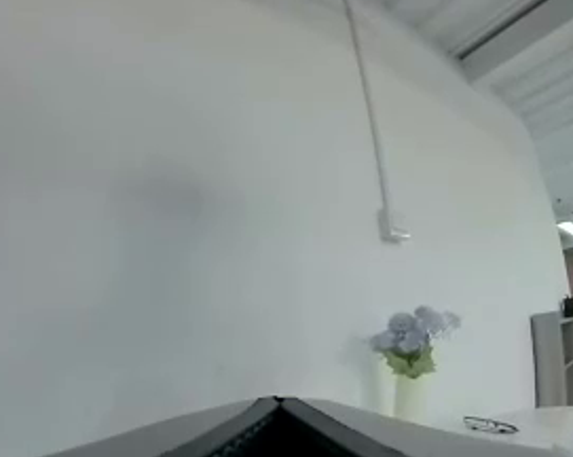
- Estimate how far from the lens the spot at pixel (440, 128) is. (Unit: inches) Just the number.
= 52.0
- Give the depth of the spot at pixel (523, 144) relative to the camera. (Unit: inches) Just the number.
= 79.7
- What distance separates the spot at pixel (347, 432) from the camera, in inches? Just the number.
= 3.2
- From the camera, how far is the spot at pixel (267, 244), in inches? Just the number.
= 27.9
- The spot at pixel (337, 15) is less than 70 inches from camera, true?
= yes
- Is the spot at pixel (434, 199) less than 20 inches out from the lens?
= no
- Distance from the spot at pixel (347, 432) to the spot at pixel (529, 259), in inches? Just the number.
= 76.0
